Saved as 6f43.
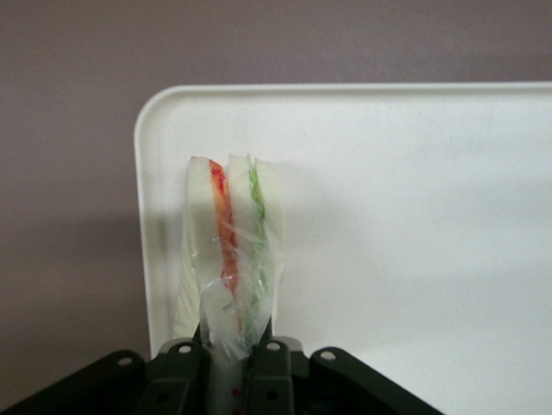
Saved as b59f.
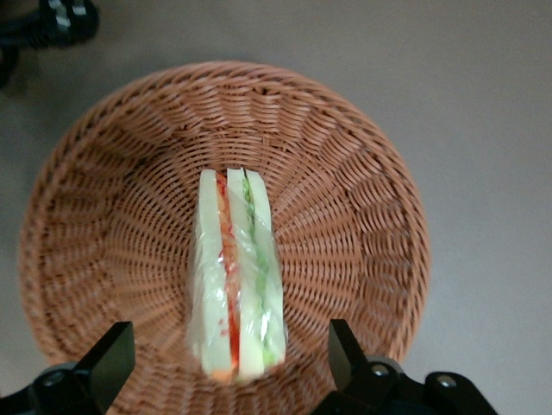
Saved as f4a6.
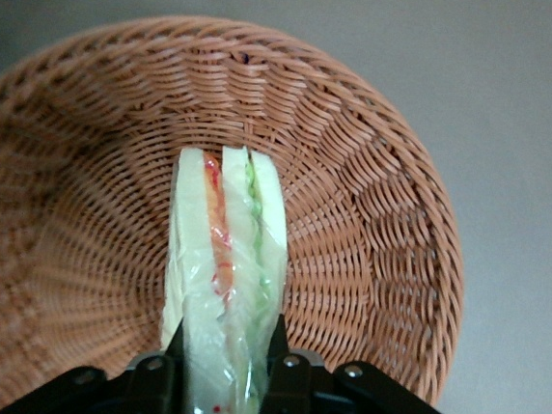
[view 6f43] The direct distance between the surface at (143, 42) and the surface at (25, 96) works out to 89 mm.
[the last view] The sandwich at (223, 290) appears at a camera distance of 144 mm.
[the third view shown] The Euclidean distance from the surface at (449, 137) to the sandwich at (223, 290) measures 196 mm.
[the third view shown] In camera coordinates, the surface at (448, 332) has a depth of 211 mm.
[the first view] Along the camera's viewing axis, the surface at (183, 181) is 229 mm out.
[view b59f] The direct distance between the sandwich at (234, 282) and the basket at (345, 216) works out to 112 mm.
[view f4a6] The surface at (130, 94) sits 211 mm from the camera.
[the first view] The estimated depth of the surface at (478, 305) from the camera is 237 mm.
